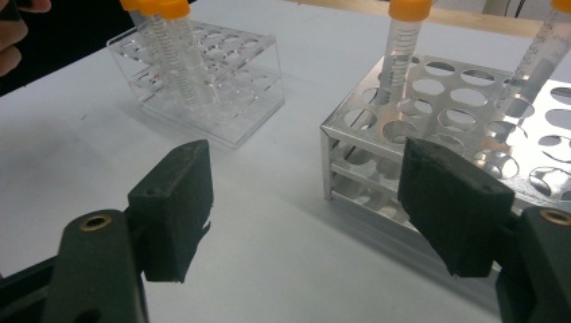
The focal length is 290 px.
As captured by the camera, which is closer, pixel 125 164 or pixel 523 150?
pixel 523 150

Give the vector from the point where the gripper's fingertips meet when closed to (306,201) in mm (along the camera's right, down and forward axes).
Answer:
(7, 24, 113)

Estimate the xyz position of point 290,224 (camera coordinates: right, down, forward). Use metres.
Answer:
(0.004, 0.046, 0.213)

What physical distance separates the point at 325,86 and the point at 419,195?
0.813ft

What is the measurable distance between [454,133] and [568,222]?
0.318 feet

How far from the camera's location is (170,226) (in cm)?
7.0

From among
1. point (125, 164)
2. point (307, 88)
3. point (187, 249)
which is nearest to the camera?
point (187, 249)

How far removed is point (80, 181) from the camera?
268 mm

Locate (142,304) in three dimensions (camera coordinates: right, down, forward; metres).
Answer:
(-0.024, 0.024, 0.049)

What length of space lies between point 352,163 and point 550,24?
121 millimetres

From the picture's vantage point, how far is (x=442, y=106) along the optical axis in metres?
0.167

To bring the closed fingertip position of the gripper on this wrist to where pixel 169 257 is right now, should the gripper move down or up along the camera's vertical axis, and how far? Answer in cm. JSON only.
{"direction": "down", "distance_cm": 1.7}

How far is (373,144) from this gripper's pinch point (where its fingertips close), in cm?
6.0

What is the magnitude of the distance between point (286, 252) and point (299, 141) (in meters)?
0.106

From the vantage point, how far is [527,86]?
0.547 feet

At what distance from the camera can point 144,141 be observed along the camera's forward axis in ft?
0.965

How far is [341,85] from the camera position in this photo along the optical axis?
320mm

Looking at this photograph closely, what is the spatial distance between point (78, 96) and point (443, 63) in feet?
1.337

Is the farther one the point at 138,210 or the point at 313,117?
the point at 313,117

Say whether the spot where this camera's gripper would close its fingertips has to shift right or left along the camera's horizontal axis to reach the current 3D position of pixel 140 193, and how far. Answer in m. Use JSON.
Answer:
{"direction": "left", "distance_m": 0.043}

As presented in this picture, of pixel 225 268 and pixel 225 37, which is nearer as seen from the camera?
pixel 225 268

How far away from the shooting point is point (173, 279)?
0.074 meters

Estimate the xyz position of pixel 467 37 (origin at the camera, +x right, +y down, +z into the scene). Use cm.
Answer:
(22.2, -15.1, 35.3)

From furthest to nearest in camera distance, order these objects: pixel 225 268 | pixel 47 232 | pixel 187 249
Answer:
pixel 47 232
pixel 225 268
pixel 187 249

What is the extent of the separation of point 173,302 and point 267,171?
11.7 centimetres

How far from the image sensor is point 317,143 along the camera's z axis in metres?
0.265

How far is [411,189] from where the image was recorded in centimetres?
9.5
